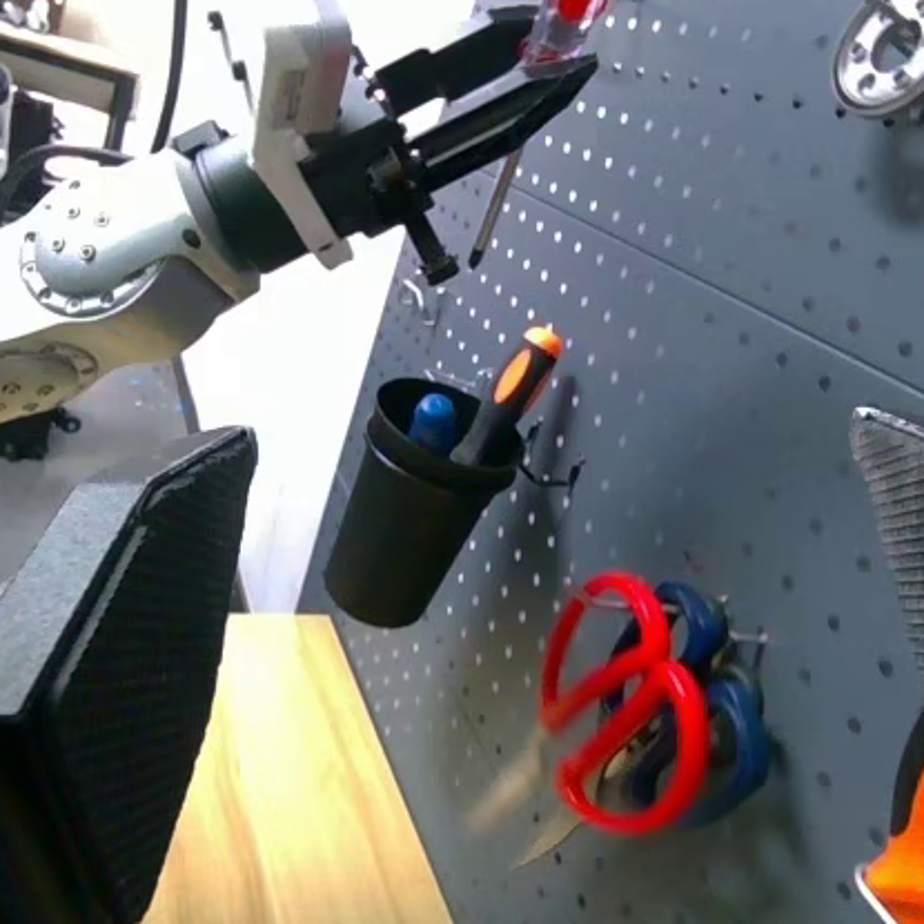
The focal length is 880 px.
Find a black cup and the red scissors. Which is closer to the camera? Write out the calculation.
Black cup: pixel (417, 504), depth ≈ 43.6 cm
Red scissors: pixel (664, 684), depth ≈ 33.5 cm
Comparison: 33.5 < 43.6
Closer to the camera: red scissors
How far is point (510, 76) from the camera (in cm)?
31.4
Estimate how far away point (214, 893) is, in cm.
47.1
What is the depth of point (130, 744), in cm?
7.0
